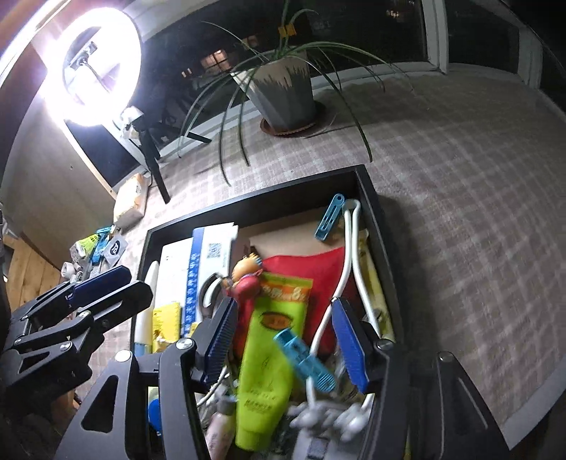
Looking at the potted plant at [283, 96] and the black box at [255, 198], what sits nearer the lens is the black box.
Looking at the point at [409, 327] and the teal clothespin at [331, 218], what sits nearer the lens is the point at [409, 327].
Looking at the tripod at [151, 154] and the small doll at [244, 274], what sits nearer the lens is the small doll.
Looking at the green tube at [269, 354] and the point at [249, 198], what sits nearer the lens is the green tube at [269, 354].
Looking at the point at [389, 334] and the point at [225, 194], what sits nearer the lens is the point at [389, 334].
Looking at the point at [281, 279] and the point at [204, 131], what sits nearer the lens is the point at [281, 279].
